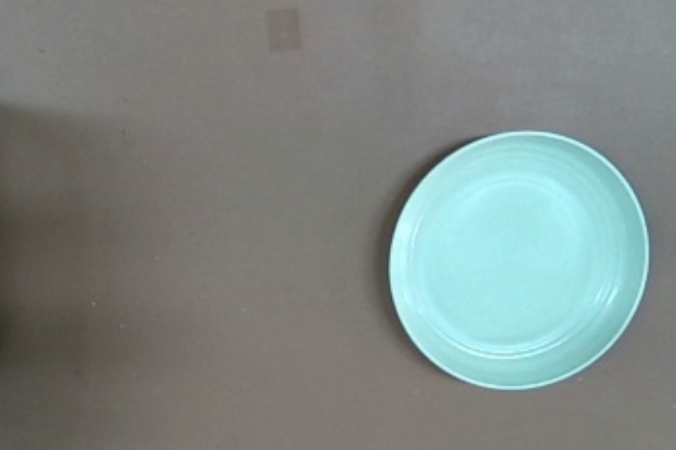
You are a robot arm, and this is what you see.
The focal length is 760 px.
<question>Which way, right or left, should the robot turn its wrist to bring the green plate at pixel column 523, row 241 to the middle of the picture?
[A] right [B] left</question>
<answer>A</answer>
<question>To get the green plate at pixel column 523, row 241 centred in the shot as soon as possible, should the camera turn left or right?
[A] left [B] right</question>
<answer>B</answer>
